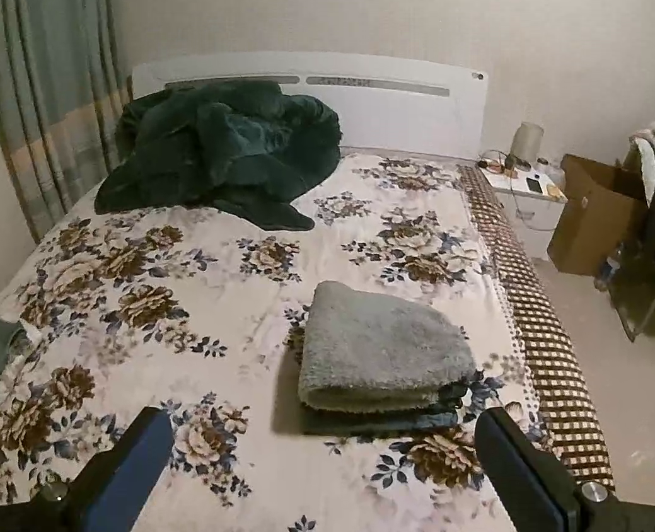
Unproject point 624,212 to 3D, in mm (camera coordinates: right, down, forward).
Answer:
(1646, -337, 1657)

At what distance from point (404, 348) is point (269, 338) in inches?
14.10

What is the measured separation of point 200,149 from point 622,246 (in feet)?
7.437

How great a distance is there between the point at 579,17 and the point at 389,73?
46.65 inches

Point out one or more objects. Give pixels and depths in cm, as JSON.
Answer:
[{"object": "nightstand", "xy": [529, 199], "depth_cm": 179.5}, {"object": "bed", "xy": [217, 501], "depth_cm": 60.4}, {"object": "grey fluffy pants", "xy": [381, 356], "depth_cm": 68.9}, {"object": "white headboard", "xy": [381, 91], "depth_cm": 182.5}, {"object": "cardboard box", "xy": [596, 223], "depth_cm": 176.5}, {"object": "dark green blanket", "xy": [224, 161], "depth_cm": 131.9}]

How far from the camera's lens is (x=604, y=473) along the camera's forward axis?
616mm

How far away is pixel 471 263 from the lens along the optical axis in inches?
47.21

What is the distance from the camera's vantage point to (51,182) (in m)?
1.389

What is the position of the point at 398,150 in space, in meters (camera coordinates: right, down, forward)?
(0.381, -0.628, 1.994)

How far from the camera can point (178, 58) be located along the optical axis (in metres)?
1.771

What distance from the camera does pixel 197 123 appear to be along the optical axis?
4.538 ft

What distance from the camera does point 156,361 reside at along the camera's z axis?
0.842 metres

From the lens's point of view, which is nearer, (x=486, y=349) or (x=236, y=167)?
(x=486, y=349)

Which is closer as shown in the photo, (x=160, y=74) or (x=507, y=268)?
(x=507, y=268)

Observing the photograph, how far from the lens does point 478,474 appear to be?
65.6 centimetres

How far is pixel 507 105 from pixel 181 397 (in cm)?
208.3

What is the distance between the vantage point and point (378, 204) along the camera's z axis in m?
1.485

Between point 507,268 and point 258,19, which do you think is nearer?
point 507,268
